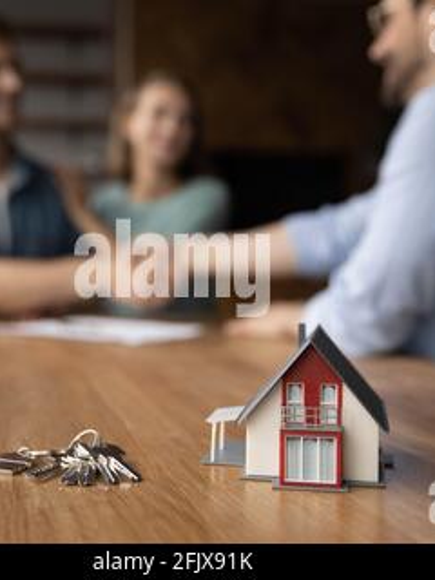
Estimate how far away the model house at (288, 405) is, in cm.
58.5
